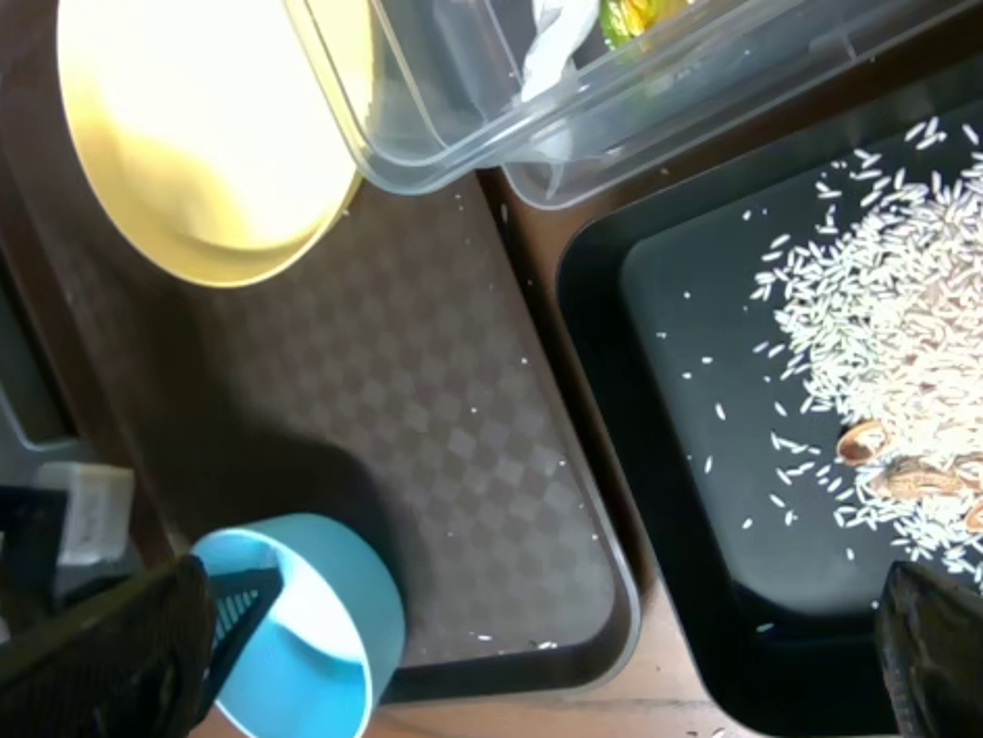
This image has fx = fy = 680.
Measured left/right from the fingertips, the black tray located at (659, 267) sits 1.7 inches right.
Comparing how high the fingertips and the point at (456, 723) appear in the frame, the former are higher.
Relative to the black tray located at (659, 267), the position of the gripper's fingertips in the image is lower.
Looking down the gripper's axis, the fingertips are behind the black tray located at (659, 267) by 6.5 inches.
